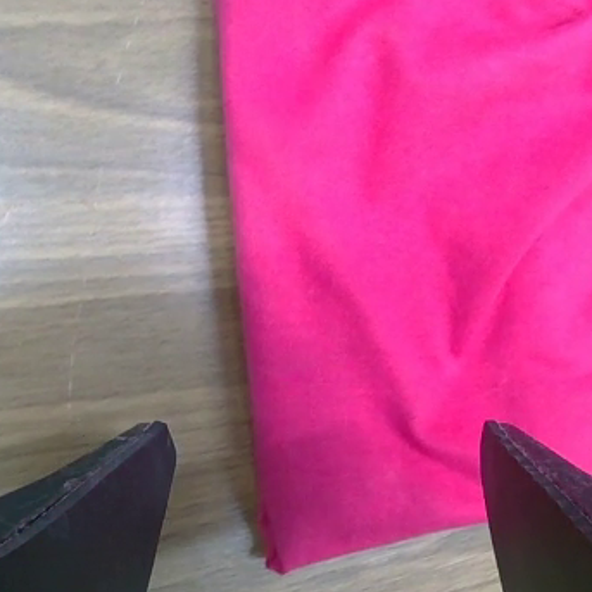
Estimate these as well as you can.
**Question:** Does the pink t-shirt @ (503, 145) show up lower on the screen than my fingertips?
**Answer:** No.

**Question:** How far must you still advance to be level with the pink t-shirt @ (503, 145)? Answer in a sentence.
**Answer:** The axial distance from the jaws to the pink t-shirt is 90 millimeters.

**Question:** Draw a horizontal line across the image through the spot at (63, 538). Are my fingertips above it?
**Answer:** Yes.

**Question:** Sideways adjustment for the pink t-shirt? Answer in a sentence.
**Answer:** The lateral move that lines the hand up with the pink t-shirt is 50 millimeters right.

